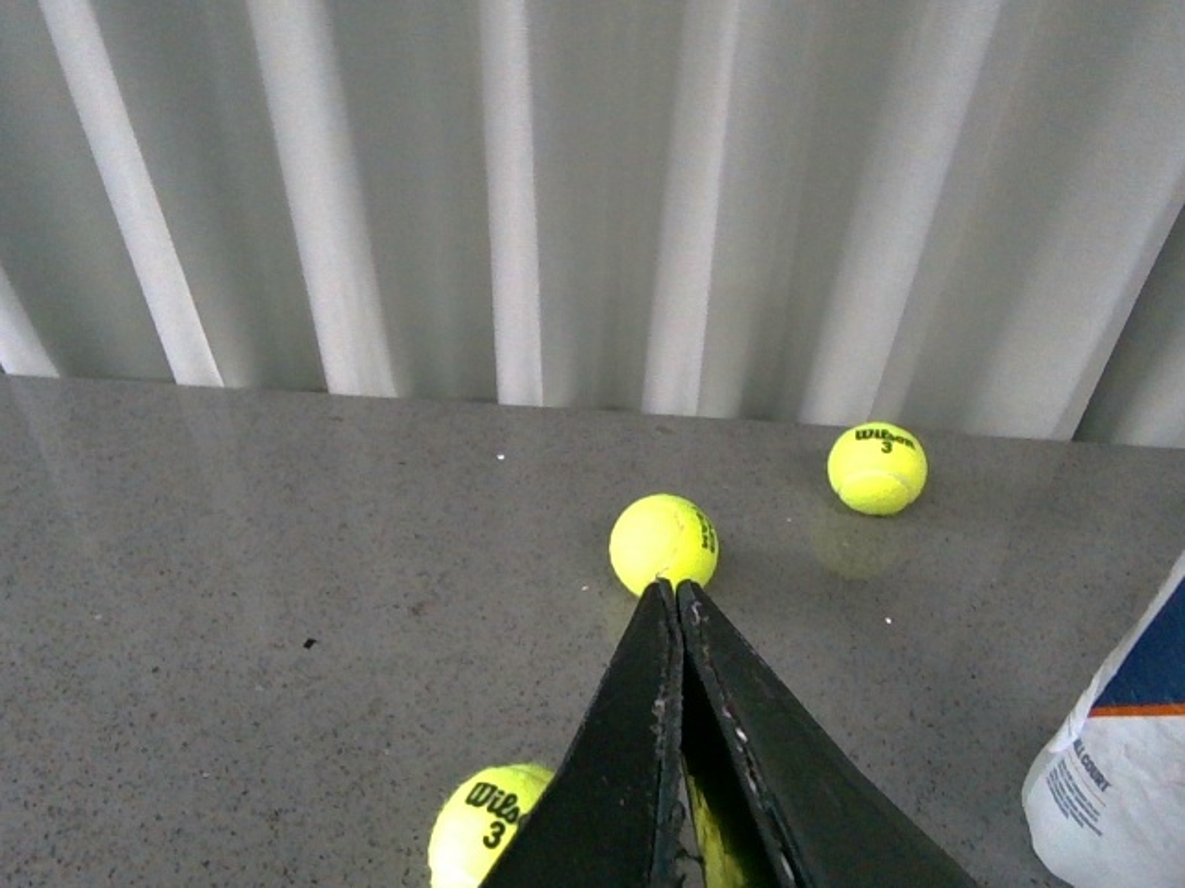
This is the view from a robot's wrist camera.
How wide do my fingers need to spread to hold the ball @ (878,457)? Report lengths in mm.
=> 68 millimetres.
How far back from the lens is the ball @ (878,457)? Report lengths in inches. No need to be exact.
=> 21 inches.
